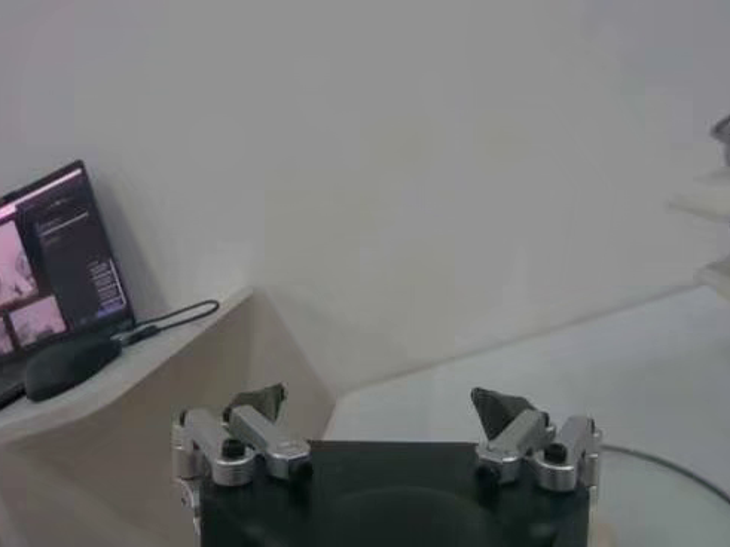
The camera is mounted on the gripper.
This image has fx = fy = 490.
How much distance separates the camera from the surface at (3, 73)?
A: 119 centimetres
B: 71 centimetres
B
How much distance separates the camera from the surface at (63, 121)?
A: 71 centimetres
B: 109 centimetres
A
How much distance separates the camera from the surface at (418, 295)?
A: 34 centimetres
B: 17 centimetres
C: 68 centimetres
C
